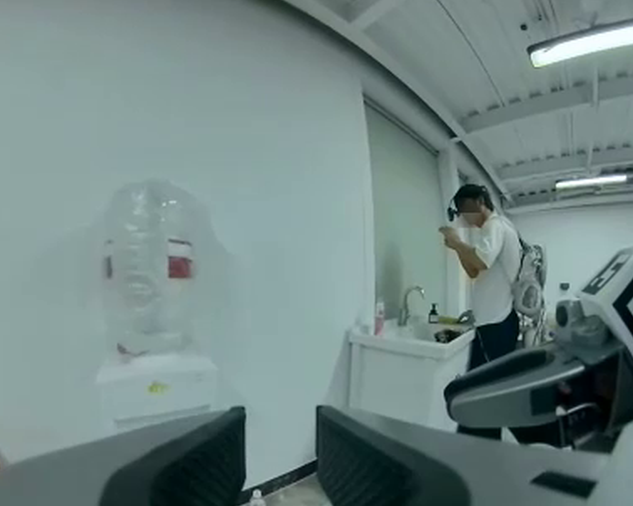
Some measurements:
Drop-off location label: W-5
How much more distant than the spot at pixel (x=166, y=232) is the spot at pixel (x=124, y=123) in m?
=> By about 0.14 metres.
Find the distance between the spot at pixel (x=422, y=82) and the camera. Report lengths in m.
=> The spot at pixel (x=422, y=82) sits about 2.12 metres away.
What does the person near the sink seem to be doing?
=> Standing with hands raised in front of them
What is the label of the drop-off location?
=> W-5
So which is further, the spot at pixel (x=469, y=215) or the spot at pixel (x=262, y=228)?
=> The farther one is the spot at pixel (x=469, y=215).
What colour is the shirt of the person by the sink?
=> The shirt is white.
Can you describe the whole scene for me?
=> This is a white-walled room with a metal-beamed ceiling and bright strip lights. A person wearing a backpack stands near a white sink, and a water dispenser with a large clear bottle is against the wall on the left. Two dark gripper jaws are visible at the bottom, with some grey and white equipment on the right.
